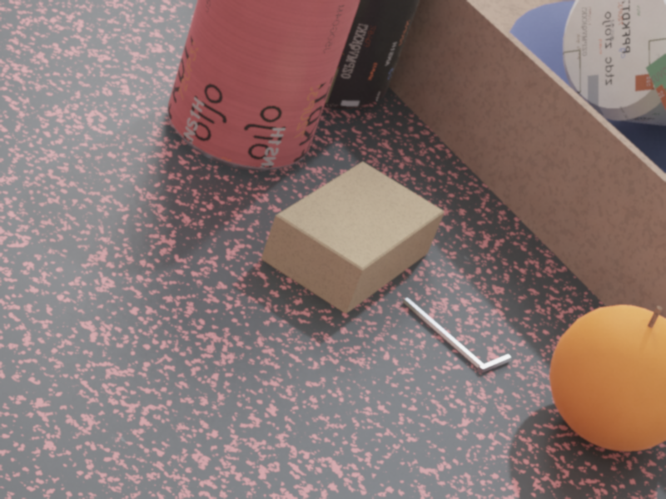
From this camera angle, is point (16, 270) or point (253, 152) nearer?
point (16, 270)

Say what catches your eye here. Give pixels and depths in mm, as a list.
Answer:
- box [351,236]: 804 mm

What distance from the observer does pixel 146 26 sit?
3.144 ft

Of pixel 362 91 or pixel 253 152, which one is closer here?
pixel 253 152

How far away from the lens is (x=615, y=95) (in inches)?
37.79

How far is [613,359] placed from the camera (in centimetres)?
74.4

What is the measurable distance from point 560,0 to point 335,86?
0.26 m

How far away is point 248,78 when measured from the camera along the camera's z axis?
33.04 inches

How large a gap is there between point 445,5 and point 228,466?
1.102ft

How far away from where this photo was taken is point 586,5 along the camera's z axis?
0.97 meters

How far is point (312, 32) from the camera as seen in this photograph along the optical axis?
829 millimetres

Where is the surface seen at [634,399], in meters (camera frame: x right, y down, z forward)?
(0.125, 0.062, 0.741)

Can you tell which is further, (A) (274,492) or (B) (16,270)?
(B) (16,270)

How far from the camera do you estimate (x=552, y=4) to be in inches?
42.39

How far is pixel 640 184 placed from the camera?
841 millimetres

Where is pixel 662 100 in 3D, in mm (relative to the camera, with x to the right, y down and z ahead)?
(169, -77, 917)

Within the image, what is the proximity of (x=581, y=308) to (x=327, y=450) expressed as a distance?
19.2cm

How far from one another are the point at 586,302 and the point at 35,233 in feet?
0.88
